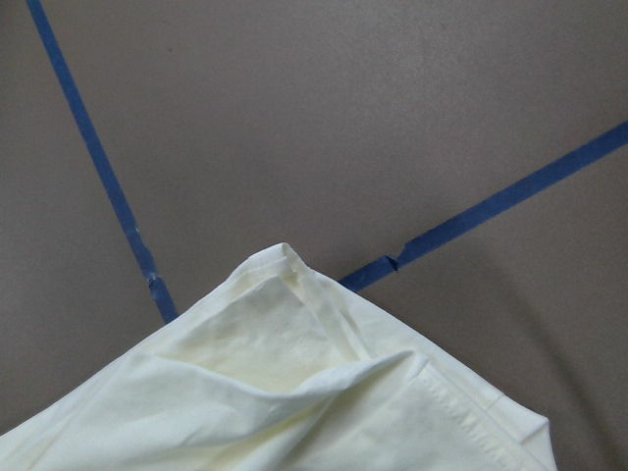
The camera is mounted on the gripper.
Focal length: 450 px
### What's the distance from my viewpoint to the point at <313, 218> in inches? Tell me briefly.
Approximately 10.0 in.

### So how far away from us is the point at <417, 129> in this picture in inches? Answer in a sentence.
I'd say 9.7 in.

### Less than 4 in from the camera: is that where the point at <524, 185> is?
no

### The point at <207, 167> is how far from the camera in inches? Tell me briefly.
Estimated at 10.7 in.

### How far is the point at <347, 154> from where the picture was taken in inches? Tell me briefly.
About 10.0 in from the camera.

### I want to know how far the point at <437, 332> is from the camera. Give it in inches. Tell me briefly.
Approximately 9.0 in.

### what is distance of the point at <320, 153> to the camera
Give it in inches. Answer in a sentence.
Its depth is about 10.1 in.

